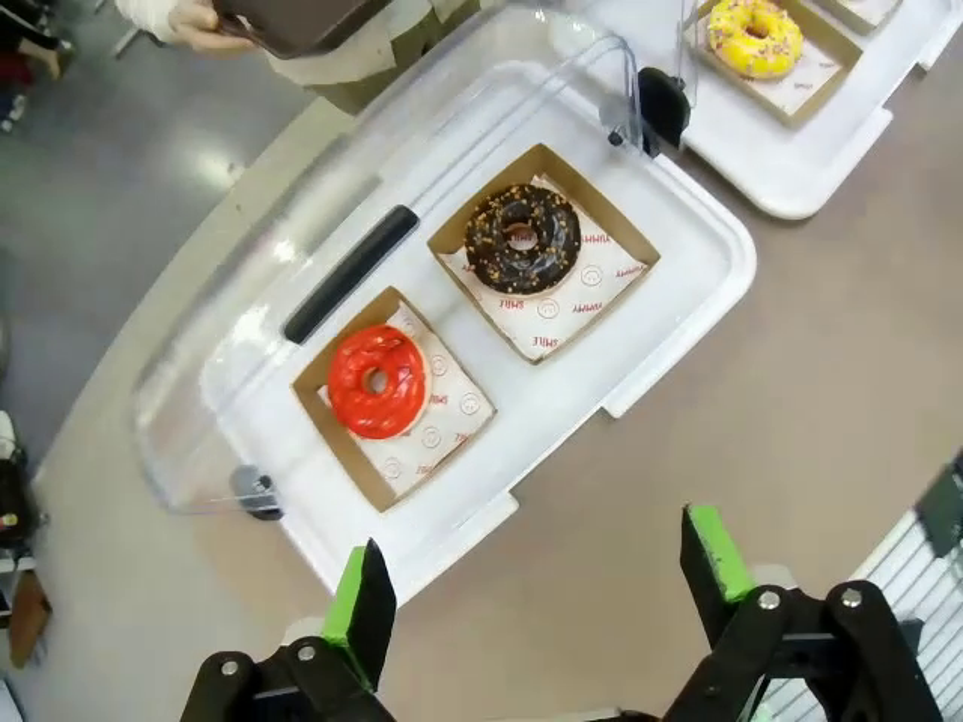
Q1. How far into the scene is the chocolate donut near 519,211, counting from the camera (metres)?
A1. 0.419m

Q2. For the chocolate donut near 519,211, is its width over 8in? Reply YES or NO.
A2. NO

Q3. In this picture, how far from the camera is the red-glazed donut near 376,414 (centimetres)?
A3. 43.1cm

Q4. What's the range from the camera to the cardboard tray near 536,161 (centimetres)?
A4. 42.7cm

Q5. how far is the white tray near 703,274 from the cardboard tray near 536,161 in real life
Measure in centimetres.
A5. 16.4cm

